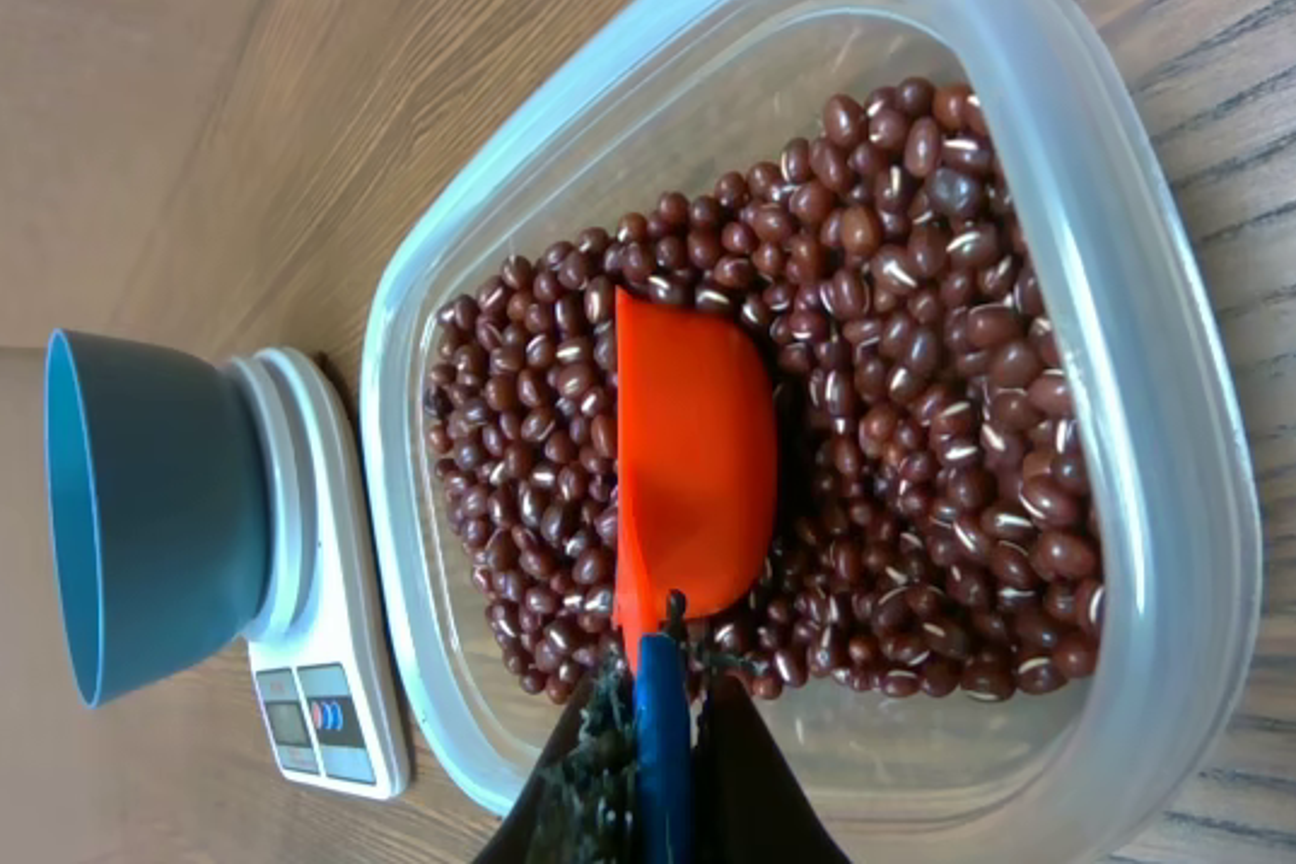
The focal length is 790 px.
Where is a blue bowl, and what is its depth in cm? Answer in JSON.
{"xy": [155, 479], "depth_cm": 30.1}
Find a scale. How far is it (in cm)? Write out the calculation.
Position in the image: (317, 638)
Edges: (268, 351), (341, 789)
Apparent span = sqrt((341 - 268)^2 + (789 - 351)^2) = 444 px
Physical span: about 21.2 cm
Depth = focal length * physical span / apparent span = 790 * 21.2 / 444 = 37.7 cm
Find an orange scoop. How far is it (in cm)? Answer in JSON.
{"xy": [698, 413], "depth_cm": 12.5}
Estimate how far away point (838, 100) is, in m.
0.113
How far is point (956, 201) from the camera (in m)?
0.106
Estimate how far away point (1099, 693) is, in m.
0.070
